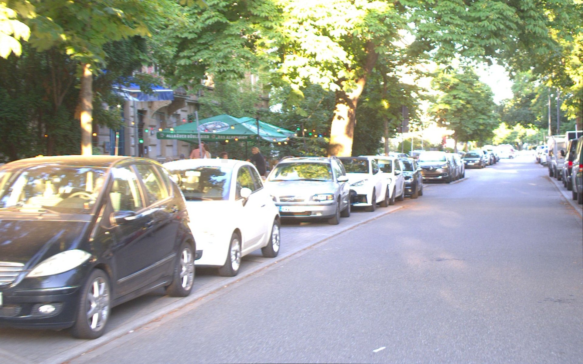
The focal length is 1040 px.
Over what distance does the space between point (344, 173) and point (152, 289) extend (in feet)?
41.9

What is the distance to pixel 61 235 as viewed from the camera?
29.6ft

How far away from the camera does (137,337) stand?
30.0 feet

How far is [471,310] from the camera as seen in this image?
398 inches

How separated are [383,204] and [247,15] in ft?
24.1

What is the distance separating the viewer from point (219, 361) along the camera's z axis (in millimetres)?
7897

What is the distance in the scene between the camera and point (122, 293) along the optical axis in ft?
32.1

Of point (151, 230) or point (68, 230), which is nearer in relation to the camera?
point (68, 230)

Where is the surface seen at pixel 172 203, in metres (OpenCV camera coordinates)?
(-1.24, 0.26, 10.97)

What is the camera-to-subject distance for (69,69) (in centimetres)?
2069

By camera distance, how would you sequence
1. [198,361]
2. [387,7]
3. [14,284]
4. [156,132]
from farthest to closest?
[156,132], [387,7], [14,284], [198,361]

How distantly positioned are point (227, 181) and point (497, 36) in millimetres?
18368

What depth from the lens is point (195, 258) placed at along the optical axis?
38.3ft

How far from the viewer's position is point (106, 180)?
9.96 meters

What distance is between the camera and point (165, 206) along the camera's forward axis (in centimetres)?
1074

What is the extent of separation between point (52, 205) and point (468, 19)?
22859 mm

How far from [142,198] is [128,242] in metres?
0.80

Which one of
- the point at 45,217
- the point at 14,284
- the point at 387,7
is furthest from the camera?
the point at 387,7

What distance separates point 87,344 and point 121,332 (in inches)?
24.3

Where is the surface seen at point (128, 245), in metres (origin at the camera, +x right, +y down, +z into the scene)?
(-1.49, 0.62, 9.64)

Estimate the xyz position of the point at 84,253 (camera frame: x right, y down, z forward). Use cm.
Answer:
(-176, 64, 893)

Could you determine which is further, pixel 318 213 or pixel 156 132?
pixel 156 132
